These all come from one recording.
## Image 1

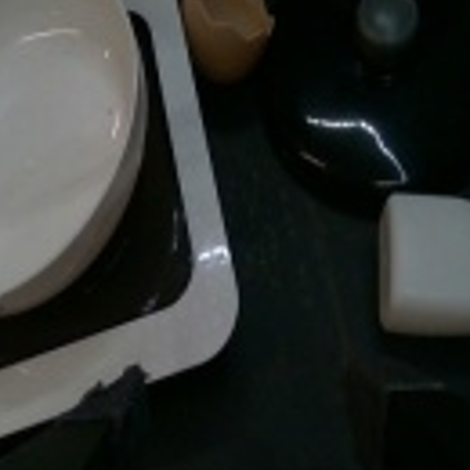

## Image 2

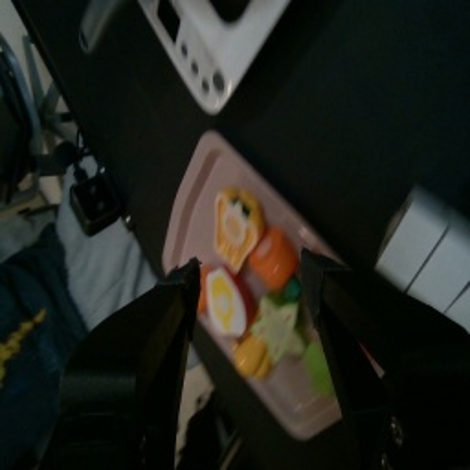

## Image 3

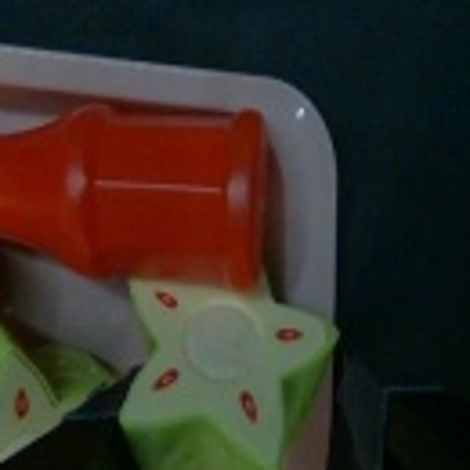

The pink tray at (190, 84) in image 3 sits 13.0cm from the camera.
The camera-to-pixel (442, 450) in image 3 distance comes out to 9.3cm.
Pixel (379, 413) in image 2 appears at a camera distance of 10.0cm.
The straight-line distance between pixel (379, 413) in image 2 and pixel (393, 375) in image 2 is 3.4cm.
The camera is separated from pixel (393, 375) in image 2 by 7.4cm.
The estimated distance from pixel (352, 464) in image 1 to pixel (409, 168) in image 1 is 10.5cm.
